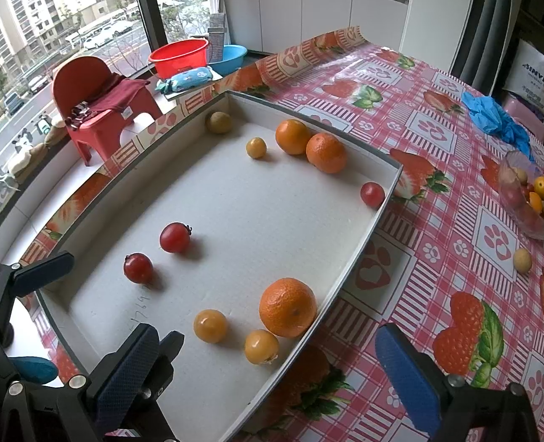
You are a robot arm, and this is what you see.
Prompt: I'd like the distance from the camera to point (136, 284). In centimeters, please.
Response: 18.5 centimeters

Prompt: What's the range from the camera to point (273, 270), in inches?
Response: 7.6 inches

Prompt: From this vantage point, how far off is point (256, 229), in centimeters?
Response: 21.1 centimeters

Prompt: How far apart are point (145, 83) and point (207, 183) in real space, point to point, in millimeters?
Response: 998 millimeters

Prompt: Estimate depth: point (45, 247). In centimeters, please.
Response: 18.8 centimeters

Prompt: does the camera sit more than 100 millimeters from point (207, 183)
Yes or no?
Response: yes

